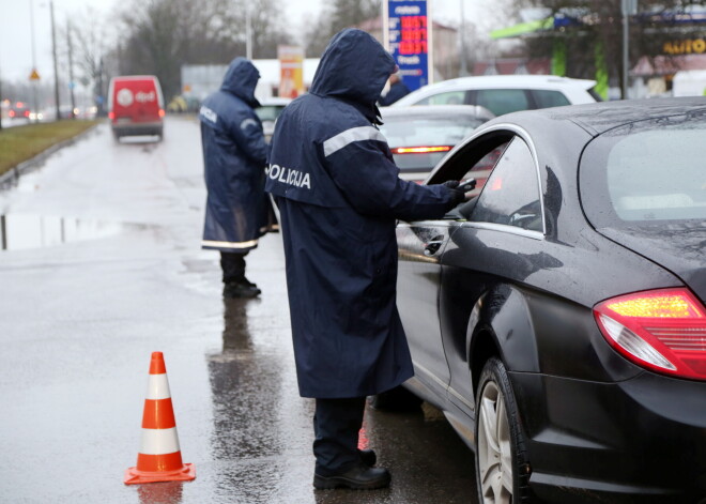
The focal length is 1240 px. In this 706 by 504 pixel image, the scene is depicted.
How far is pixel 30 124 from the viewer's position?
71.1 meters

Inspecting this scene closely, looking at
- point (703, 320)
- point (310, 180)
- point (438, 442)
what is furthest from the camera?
point (438, 442)

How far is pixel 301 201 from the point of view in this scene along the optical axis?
4801 millimetres

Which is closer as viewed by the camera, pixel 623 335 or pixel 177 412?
pixel 623 335

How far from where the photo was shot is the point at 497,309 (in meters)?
4.00

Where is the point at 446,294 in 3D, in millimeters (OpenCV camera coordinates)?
(360, 165, 4750)

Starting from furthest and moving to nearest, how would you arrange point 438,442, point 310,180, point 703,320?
1. point 438,442
2. point 310,180
3. point 703,320

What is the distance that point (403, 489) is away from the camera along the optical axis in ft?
16.5

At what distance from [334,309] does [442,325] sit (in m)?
0.44

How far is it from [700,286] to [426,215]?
1.67 metres

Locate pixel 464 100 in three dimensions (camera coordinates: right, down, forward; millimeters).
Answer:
(1446, -1966, 15984)

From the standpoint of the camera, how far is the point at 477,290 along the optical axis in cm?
430

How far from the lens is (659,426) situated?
10.6 ft

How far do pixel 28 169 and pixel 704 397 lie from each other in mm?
27786

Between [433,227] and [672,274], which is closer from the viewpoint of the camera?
[672,274]

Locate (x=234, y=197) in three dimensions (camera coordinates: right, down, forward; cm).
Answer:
(-99, -46, 1031)

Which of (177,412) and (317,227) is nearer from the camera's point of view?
(317,227)

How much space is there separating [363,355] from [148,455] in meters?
1.13

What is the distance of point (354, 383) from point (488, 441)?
28.5 inches

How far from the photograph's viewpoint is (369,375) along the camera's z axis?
479 cm

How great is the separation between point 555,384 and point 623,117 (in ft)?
3.81

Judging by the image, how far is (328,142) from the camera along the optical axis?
4703 millimetres

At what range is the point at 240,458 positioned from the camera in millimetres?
5562
